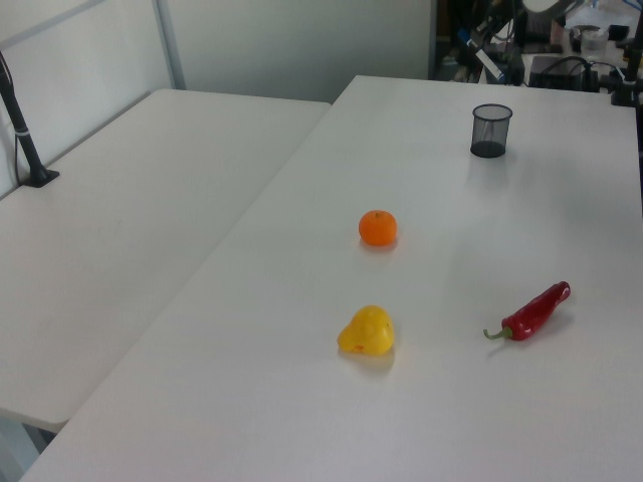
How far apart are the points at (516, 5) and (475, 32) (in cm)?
9.6
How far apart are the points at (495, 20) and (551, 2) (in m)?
0.22
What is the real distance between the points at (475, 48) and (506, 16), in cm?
11.6
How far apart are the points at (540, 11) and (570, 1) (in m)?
0.05
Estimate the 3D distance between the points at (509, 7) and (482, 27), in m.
0.07
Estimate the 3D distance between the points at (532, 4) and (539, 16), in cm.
2.9
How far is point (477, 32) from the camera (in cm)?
125.2
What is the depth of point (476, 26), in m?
1.24
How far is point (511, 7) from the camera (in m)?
1.20
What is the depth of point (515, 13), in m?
1.21
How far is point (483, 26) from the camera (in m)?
1.24
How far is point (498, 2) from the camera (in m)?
1.21
